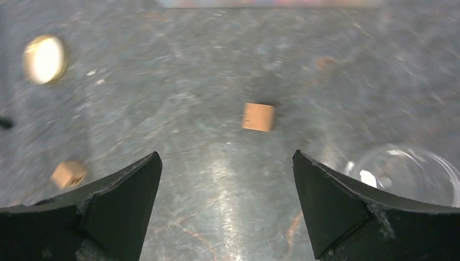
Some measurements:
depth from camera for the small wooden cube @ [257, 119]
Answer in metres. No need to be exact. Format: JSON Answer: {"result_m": 0.27}
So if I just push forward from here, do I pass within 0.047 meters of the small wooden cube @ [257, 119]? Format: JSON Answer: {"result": false}
